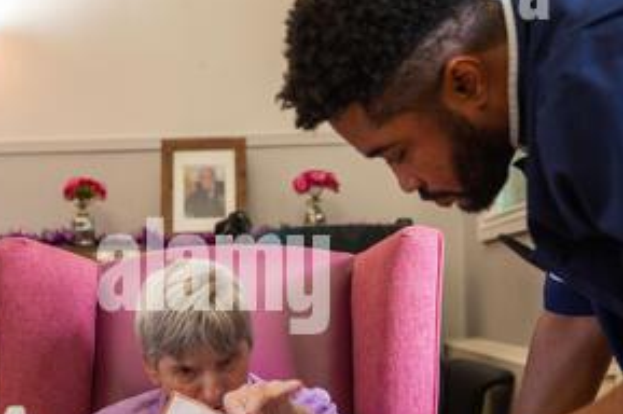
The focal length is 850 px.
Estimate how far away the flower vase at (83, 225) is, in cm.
263.1
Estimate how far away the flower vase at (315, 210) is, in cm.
267.4
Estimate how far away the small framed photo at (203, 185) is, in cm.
277.0
